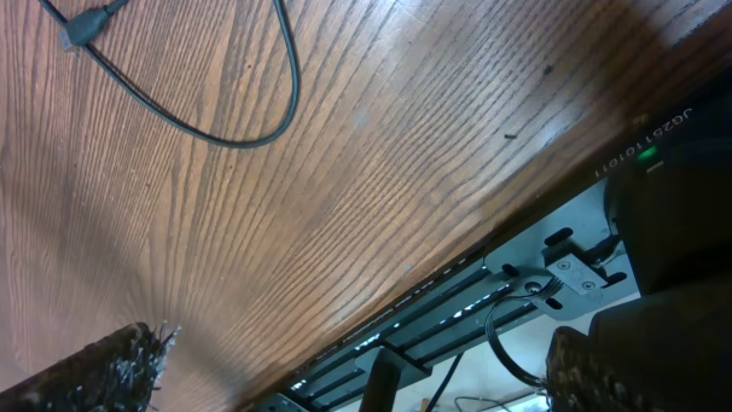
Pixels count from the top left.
which one closer to camera, pixel (x=337, y=137) or pixel (x=266, y=300)?
pixel (x=337, y=137)
I'd like to know the distance between pixel (x=475, y=74) and pixel (x=131, y=392).
7.5 in
Of pixel (x=58, y=5) and pixel (x=475, y=74), which sits deeper in the scene?
pixel (x=58, y=5)
Figure out whether pixel (x=383, y=360) or pixel (x=131, y=392) is nearer the camera.
pixel (x=131, y=392)
Depth estimate for pixel (x=635, y=111), please.
7.4 in
Could you tell me how far apart pixel (x=337, y=137) and pixel (x=635, y=111) really are?
6.2 in
